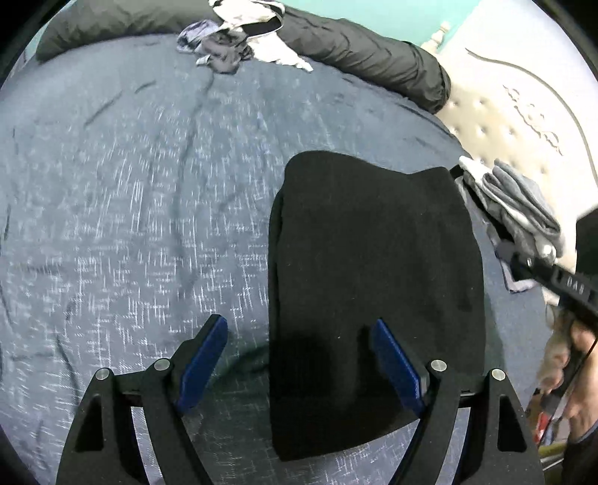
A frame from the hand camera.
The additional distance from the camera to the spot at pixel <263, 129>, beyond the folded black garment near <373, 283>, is 11.8 centimetres.
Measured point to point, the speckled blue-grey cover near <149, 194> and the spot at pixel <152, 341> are 12.1 centimetres apart.
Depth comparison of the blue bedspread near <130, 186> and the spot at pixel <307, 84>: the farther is the spot at pixel <307, 84>.
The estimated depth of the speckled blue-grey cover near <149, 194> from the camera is 16.2 centimetres.
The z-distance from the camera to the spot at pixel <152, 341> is 12.3 centimetres.
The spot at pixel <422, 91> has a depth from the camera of 70.1 centimetres.
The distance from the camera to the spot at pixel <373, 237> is 15.9 centimetres.
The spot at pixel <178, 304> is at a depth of 14.2 centimetres.
